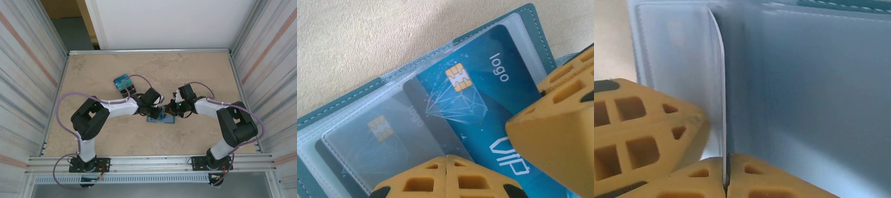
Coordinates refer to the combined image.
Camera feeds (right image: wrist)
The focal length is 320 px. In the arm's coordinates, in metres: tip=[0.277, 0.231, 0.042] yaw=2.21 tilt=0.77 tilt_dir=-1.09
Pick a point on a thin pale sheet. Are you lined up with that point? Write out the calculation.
Thin pale sheet: pixel (719, 75)
Going straight down, the gripper lands at: (783, 132)
Error right in the picture ≈ -0.030 m
Error up in the picture ≈ 0.013 m
Picture right, in the arm's axes = (cos(yaw), sin(yaw)) = (cos(2.21), sin(2.21)) = (-0.597, 0.803)
Picture up, in the arm's axes = (-sin(yaw), cos(yaw)) = (-0.803, -0.597)
Move = error right · picture right + error up · picture up = -0.030 · (-0.597, 0.803) + 0.013 · (-0.803, -0.597) = (0.007, -0.032) m
New position = tip + move = (0.277, 0.231) + (0.007, -0.032) = (0.284, 0.199) m
Distance to move = √(0.007² + (-0.032)²) = 0.033 m
Lined up (within 0.02 m)? 0.033 ≥ 0.02, so no
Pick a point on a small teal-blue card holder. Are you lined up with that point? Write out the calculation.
Small teal-blue card holder: pixel (857, 2)
Going straight down, the gripper lands at: (783, 132)
Error right in the picture ≈ 0.020 m
Error up in the picture ≈ 0.049 m
Picture right, in the arm's axes = (cos(yaw), sin(yaw)) = (cos(2.21), sin(2.21)) = (-0.597, 0.803)
Picture up, in the arm's axes = (-sin(yaw), cos(yaw)) = (-0.803, -0.597)
Move = error right · picture right + error up · picture up = 0.020 · (-0.597, 0.803) + 0.049 · (-0.803, -0.597) = (-0.051, -0.013) m
New position = tip + move = (0.277, 0.231) + (-0.051, -0.013) = (0.226, 0.218) m
Distance to move = √((-0.051)² + (-0.013)²) = 0.053 m
Lined up (within 0.02 m)? 0.053 ≥ 0.02, so no
